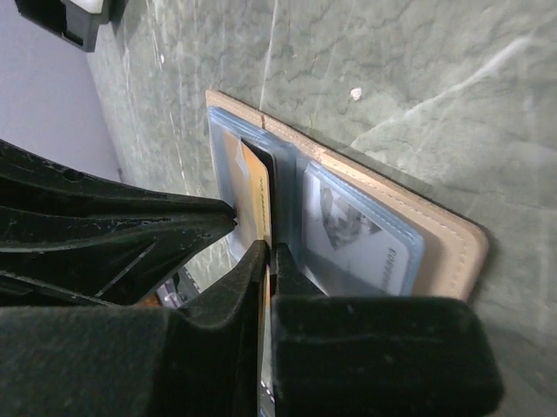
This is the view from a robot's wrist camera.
What depth would a depth sensor at the camera report for the surface at column 515, row 142? Use cm.
=> 7.0 cm
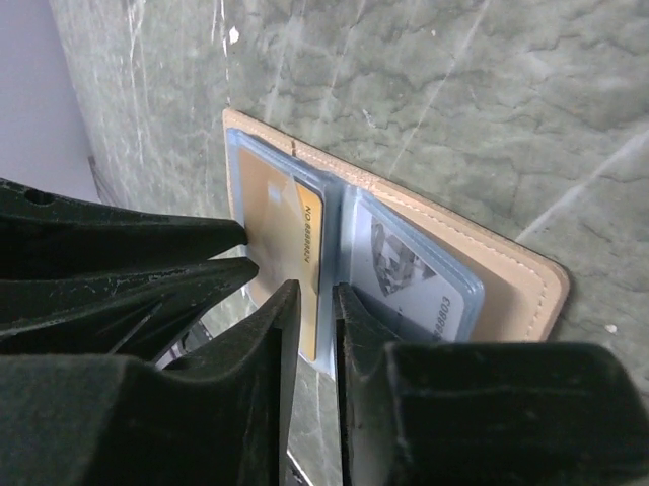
What depth would a depth sensor at the camera report for the surface at column 478, row 93? Use cm.
=> 8.9 cm
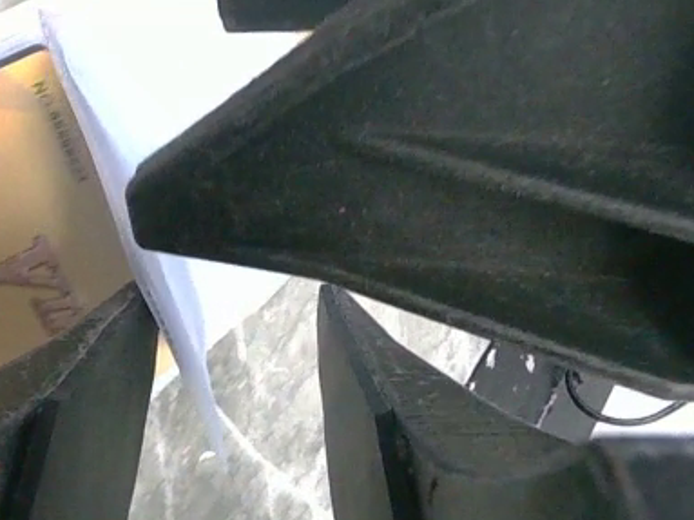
What depth would a depth sensor at the camera report for the surface at column 49, row 163? Use cm.
=> 16.2 cm
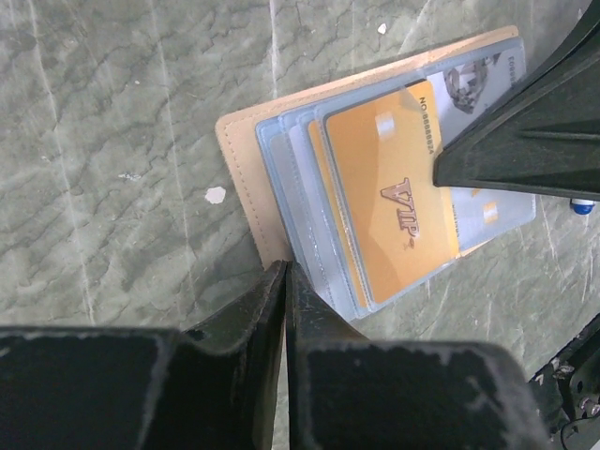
What depth would a depth sensor at the camera report for the surface at column 282, row 85? Use cm.
=> 14.0 cm
